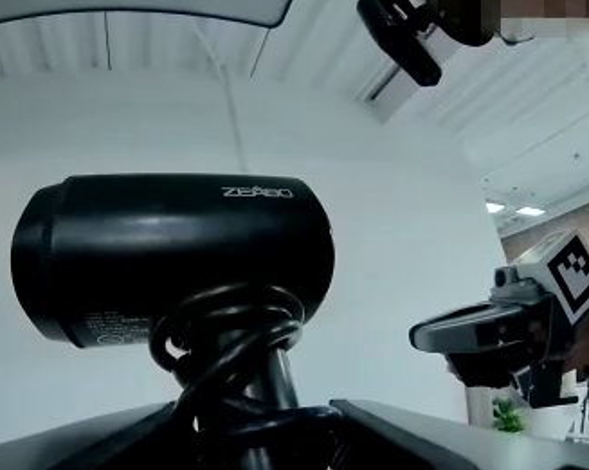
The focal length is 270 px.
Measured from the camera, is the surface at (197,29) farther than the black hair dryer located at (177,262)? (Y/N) Y
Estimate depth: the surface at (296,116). 1.31 meters from the camera.
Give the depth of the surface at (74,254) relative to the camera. Roughly 0.09 meters.
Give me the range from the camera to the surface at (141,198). About 0.10 meters.
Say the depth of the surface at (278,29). Around 1.09 meters.
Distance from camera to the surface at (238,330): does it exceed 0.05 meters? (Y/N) Y
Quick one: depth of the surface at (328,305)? It's about 1.00 meters away.
